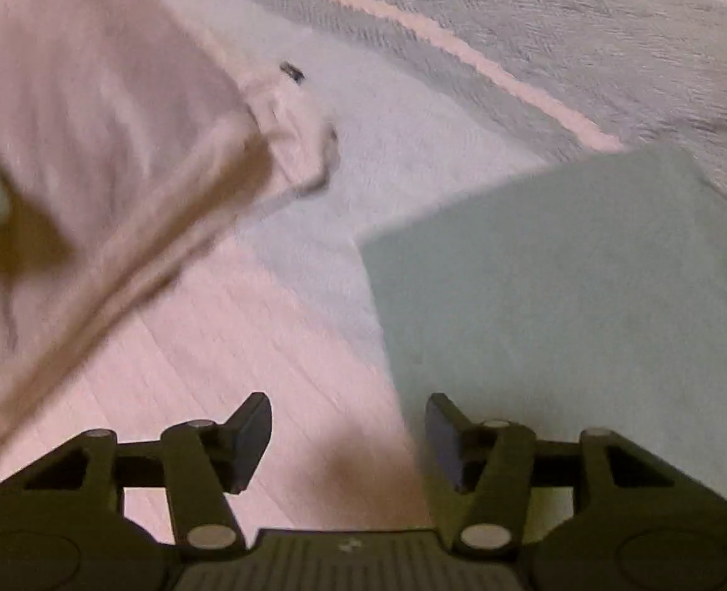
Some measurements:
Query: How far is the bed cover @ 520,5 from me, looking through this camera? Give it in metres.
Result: 0.389 m
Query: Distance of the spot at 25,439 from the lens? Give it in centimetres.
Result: 28.5 cm
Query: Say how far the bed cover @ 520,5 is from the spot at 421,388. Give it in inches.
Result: 15.3 in
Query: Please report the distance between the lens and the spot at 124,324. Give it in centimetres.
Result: 31.4 cm
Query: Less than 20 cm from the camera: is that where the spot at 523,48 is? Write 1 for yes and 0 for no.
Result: 0
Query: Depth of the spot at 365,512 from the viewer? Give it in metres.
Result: 0.250 m
